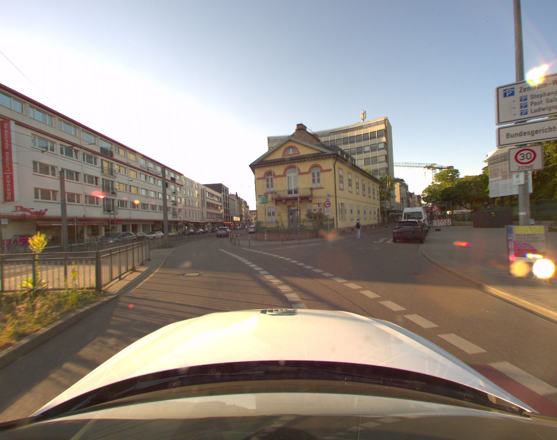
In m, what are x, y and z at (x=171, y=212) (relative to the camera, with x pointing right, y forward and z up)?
(-25.69, 54.14, 1.84)

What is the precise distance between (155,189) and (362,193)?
4049cm

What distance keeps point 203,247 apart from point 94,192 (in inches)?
996

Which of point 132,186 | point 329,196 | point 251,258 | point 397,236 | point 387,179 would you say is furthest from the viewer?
point 387,179

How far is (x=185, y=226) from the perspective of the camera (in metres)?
60.9

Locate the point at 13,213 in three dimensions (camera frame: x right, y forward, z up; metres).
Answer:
(-25.75, 21.71, 0.62)

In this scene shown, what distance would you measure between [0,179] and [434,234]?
39.2 meters

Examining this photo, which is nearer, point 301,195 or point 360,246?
point 360,246

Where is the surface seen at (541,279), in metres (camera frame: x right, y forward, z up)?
(5.85, 5.08, -1.32)

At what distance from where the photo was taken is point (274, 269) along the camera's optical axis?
293 inches

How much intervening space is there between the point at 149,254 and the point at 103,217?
29617mm

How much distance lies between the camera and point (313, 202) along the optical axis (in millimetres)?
26127

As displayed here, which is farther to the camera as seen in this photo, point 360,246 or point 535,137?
point 360,246

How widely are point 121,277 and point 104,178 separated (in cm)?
3522

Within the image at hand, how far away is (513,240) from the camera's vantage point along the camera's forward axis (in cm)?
1322

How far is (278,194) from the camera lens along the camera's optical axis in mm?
27167

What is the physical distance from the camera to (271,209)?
27.7 meters

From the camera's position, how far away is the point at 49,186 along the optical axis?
995 inches

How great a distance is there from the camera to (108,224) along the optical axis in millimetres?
35338

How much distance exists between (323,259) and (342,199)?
1997cm

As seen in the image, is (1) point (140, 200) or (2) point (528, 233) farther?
(1) point (140, 200)

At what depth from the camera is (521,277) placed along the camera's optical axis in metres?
5.26

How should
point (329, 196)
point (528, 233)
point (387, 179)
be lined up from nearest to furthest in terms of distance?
point (528, 233) < point (329, 196) < point (387, 179)
